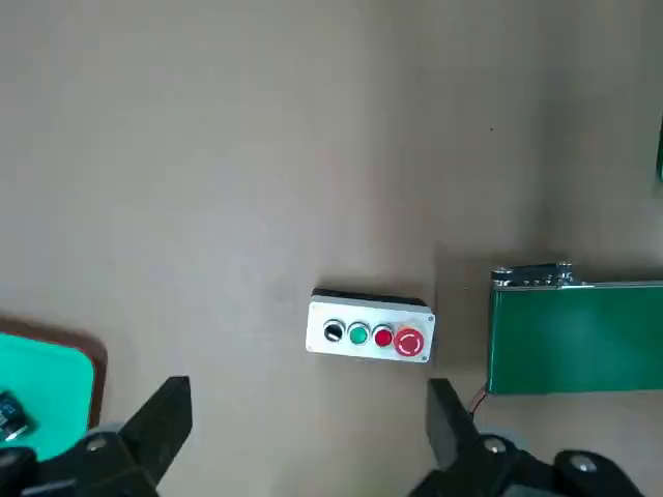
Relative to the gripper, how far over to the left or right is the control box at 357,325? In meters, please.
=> 0.03 meters right
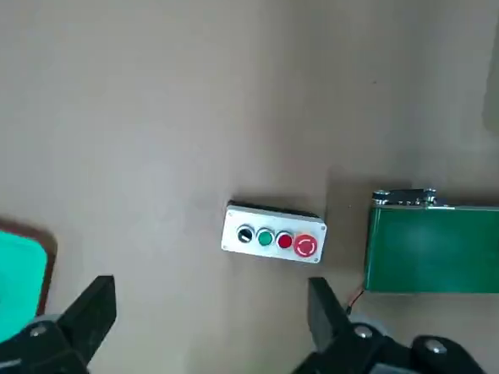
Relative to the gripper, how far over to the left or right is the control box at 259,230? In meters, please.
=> 0.05 meters right
